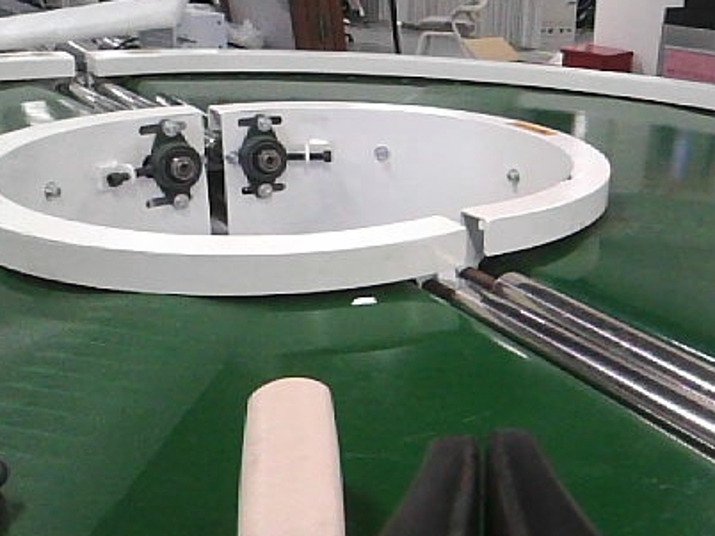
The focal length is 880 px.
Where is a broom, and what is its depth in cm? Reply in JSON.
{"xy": [290, 504], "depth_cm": 32.4}
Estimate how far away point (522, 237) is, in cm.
75.3
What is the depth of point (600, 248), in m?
0.811
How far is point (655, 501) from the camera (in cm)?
43.7
